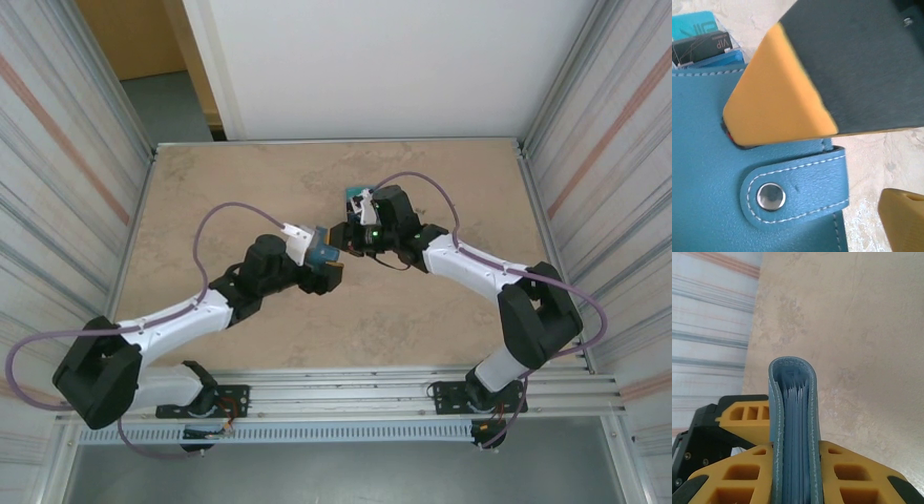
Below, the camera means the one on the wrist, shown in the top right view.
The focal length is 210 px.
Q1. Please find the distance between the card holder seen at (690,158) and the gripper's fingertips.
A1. 1.8 inches

